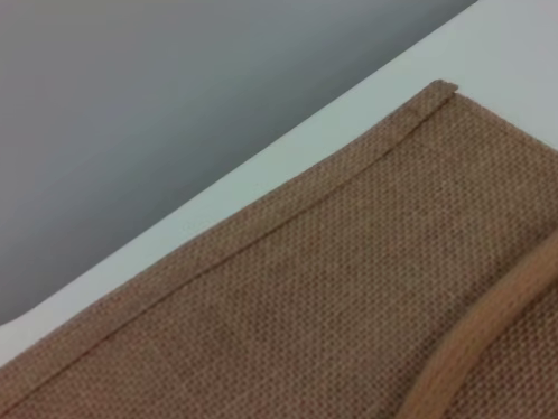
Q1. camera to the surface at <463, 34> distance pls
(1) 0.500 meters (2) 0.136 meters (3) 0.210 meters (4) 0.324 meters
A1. (4) 0.324 meters

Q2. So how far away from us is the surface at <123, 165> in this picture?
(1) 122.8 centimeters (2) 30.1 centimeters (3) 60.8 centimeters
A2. (2) 30.1 centimeters

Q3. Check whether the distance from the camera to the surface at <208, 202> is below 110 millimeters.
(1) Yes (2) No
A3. (2) No

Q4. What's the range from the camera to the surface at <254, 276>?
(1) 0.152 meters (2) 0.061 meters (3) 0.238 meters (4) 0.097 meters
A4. (3) 0.238 meters

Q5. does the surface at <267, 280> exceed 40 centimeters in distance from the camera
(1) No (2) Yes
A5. (1) No

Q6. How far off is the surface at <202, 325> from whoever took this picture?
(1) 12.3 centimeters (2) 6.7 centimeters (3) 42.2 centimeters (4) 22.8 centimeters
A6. (4) 22.8 centimeters

